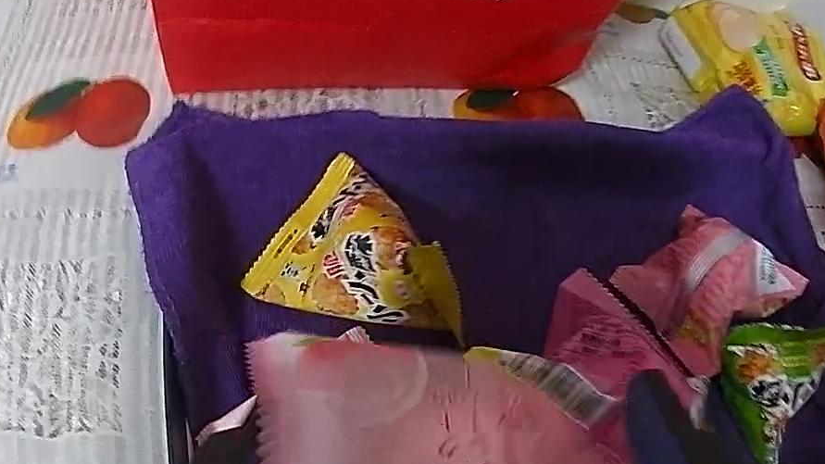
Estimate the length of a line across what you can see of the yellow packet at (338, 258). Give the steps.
Physical size: about 7.5 cm
Edges: (287, 217), (430, 331)
Apparent size = sqrt((430 - 287)^2 + (331 - 217)^2) = 183 px
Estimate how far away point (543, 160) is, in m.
0.27
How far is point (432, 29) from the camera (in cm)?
25.3
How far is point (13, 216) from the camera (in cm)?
20.1
